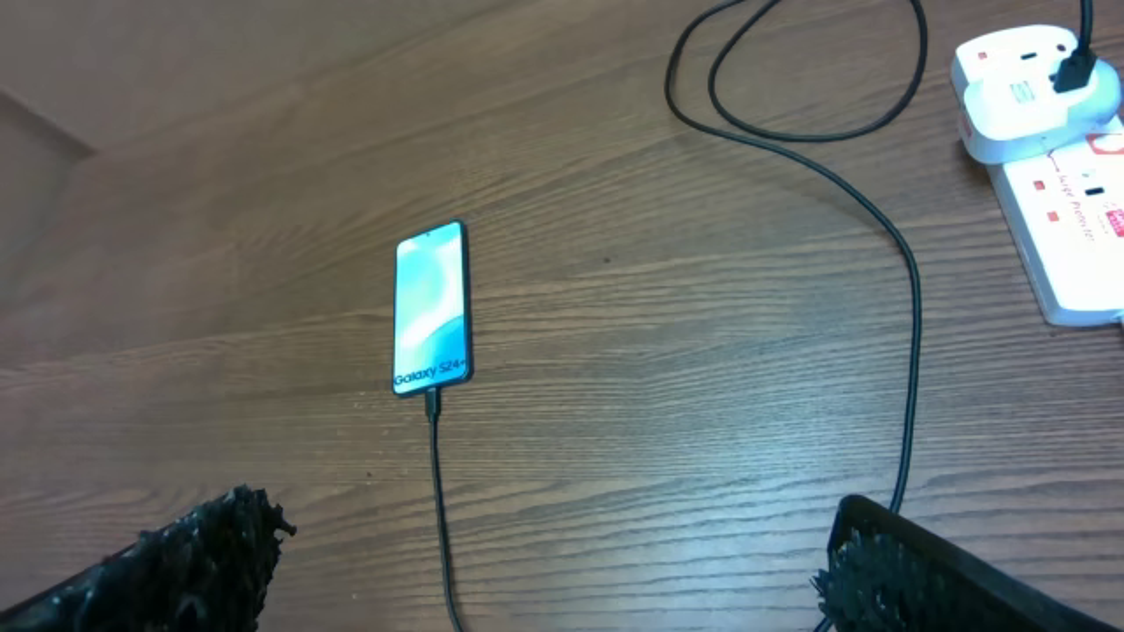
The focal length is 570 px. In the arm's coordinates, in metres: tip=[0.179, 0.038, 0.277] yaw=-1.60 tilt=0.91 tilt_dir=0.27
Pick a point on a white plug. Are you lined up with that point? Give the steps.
White plug: at (1024, 120)
Where the gripper would land if it went straight down: (732, 558)
Offset right in the image ≈ 0.193 m
Offset up in the image ≈ 0.227 m
Image right, in the arm's axes = (cos(yaw), sin(yaw)) = (cos(-1.60), sin(-1.60)) = (-0.029, -1.000)
Image up, in the arm's axes = (-sin(yaw), cos(yaw)) = (1.000, -0.029)
Move = offset right * image right + offset up * image up = 0.193 * (-0.029, -1.000) + 0.227 * (1.000, -0.029) = (0.221, -0.200) m
Goal = tip + move = (0.179, 0.038) + (0.221, -0.200) = (0.400, -0.162) m
Distance to move = sqrt(0.221^2 + (-0.200)^2) = 0.298 m
Lined up (within 0.02 m)? 0.298 >= 0.02, so no
